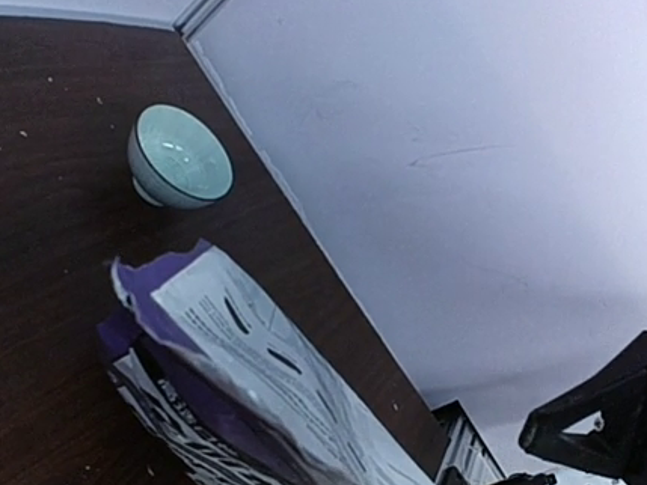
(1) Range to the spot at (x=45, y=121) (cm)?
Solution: 41.5 cm
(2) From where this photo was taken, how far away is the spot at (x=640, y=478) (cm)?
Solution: 17.0 cm
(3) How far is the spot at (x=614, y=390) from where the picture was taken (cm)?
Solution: 15.4 cm
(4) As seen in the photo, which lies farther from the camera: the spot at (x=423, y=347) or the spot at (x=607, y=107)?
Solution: The spot at (x=423, y=347)
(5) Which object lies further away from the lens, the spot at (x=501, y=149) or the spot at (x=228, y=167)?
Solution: The spot at (x=501, y=149)
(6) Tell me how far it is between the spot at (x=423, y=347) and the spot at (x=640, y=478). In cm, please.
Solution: 54.5 cm
